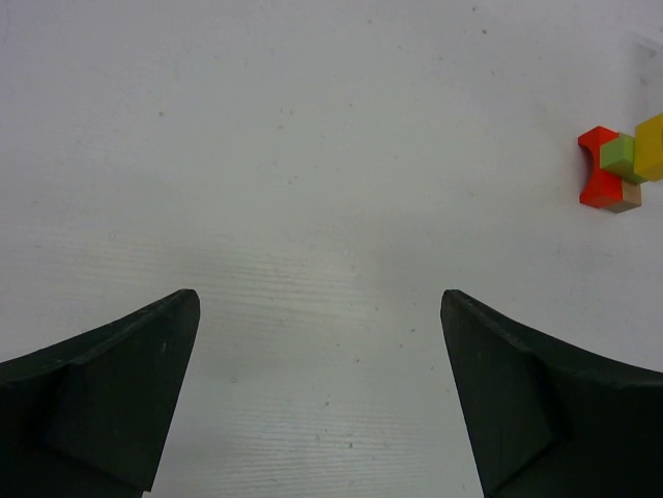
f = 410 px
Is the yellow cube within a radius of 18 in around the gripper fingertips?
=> Yes.
